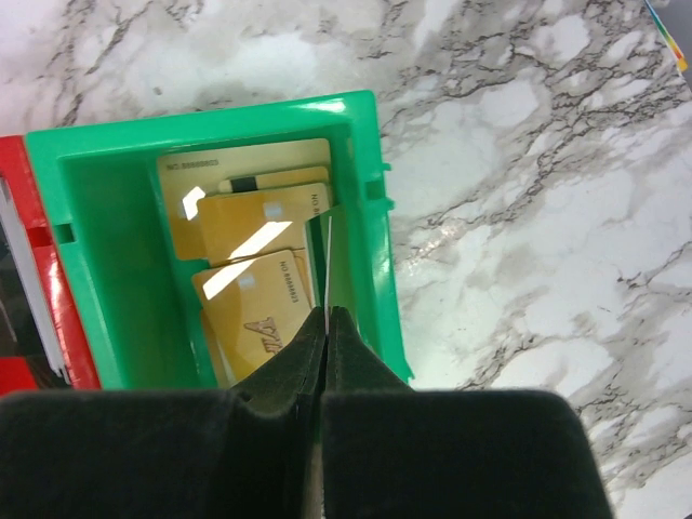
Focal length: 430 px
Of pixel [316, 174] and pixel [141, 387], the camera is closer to pixel [141, 387].
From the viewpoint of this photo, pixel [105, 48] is 206 millimeters away.
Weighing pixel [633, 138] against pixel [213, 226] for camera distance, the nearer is pixel [213, 226].
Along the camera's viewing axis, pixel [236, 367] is 241 millimeters out.
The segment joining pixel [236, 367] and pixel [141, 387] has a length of 70 millimeters.
